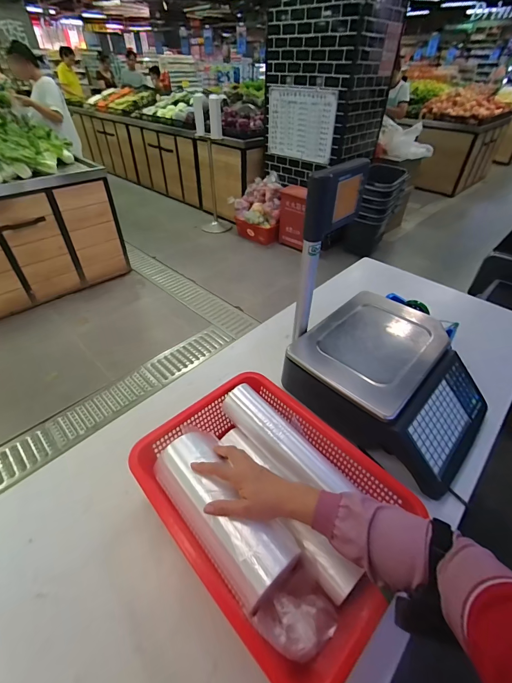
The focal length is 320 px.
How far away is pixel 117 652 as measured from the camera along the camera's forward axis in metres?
0.441

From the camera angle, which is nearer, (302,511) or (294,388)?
(302,511)

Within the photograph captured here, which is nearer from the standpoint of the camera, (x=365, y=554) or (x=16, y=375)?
(x=365, y=554)

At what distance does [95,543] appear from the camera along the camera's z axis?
53.8 cm

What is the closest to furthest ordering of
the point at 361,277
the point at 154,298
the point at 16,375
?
the point at 361,277 → the point at 16,375 → the point at 154,298

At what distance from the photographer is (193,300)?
2668 millimetres

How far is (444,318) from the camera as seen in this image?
1151mm

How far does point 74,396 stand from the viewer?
1924mm

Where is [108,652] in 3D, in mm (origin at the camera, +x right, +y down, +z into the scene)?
(-205, 433, 441)

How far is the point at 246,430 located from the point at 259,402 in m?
0.059

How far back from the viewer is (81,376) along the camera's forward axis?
205.4 centimetres

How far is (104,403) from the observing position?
1849 millimetres

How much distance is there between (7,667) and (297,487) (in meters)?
0.462

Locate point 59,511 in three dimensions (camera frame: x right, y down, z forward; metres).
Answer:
(-0.360, 0.312, 0.581)

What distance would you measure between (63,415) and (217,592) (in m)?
1.752

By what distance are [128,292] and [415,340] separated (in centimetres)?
251.4

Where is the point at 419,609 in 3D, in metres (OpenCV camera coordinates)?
(0.183, 0.299, 0.353)

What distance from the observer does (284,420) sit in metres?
0.601

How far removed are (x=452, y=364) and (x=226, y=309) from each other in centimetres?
199.9

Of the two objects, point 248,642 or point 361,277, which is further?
point 361,277

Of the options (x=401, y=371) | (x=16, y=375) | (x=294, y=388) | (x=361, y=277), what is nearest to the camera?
(x=401, y=371)

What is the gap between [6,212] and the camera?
85.48 inches

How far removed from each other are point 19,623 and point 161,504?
0.262m
